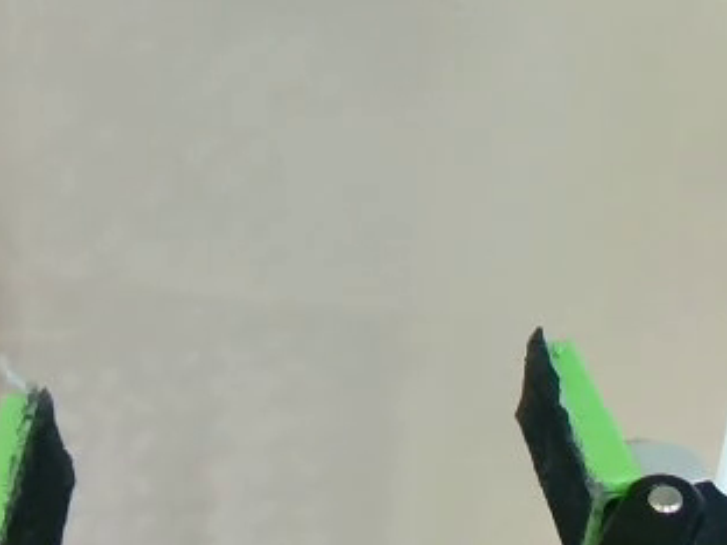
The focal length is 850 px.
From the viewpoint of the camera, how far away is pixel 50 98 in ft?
0.94

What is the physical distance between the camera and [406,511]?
0.33 m

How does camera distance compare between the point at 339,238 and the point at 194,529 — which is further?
the point at 194,529

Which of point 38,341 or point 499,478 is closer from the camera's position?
point 38,341

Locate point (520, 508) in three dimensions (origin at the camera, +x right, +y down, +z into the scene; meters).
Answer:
(0.064, 0.097, 0.333)

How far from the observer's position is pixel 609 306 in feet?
1.04

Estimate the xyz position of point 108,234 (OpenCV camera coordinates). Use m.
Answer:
(-0.093, -0.013, 0.299)

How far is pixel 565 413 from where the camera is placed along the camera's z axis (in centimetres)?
12.3

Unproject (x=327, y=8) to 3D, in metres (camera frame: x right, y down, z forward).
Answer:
(-0.012, -0.092, 0.286)

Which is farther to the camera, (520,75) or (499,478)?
(499,478)

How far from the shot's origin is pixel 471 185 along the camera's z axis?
303 mm

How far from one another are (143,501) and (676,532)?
269 mm

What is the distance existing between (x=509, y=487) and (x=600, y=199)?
11.9cm

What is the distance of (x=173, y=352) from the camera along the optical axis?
1.017 ft

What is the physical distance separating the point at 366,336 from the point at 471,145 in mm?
80

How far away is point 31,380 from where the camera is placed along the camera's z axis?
310mm

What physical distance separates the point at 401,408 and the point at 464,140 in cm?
10.3

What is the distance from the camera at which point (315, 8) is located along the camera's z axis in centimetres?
28.5

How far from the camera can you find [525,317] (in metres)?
0.32

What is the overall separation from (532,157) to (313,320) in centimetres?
10.0

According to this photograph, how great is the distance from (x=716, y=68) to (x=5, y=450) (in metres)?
0.28
